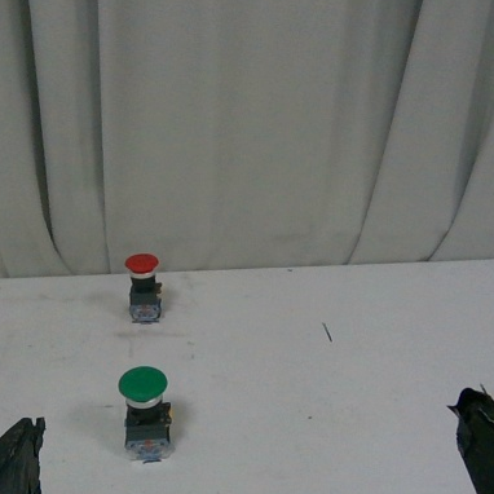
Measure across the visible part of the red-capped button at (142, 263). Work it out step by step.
Physical span ≈ 3.8 cm
Edges: (124, 263), (158, 263)
Span in the image = 158 − 124 = 34 px
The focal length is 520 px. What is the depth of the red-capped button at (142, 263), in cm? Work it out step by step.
Depth = focal length × physical span / span in the image = 520 × 3.8 / 34 = 58.1 cm
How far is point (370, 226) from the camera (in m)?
0.683
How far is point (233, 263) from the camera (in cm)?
71.6
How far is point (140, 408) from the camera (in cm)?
40.6
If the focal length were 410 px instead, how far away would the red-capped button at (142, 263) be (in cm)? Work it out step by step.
Depth = focal length × physical span / span in the image = 410 × 3.8 / 34 = 45.8 cm
